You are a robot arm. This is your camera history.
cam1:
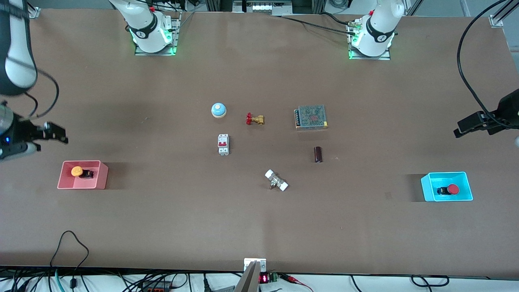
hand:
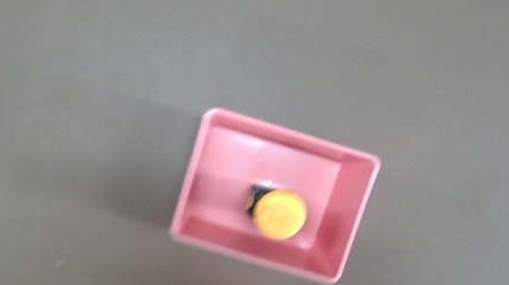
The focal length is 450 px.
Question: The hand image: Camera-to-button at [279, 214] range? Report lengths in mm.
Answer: About 349 millimeters from the camera.

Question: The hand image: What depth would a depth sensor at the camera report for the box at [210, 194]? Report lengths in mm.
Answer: About 435 millimeters.

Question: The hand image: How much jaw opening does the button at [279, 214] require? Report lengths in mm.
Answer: Somewhere near 41 millimeters.

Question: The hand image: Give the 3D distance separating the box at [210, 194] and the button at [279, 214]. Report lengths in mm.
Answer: Estimated: 100 millimeters.

